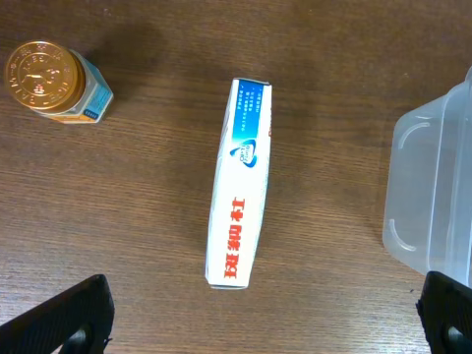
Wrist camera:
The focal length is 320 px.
(1) Should a rope on the gold lid be pulled rightwards to centre it in the frame?
Solution: Yes
(2) After a quarter turn to the right, which edge would the gold lid be closer to, the bottom or top?
Solution: Top
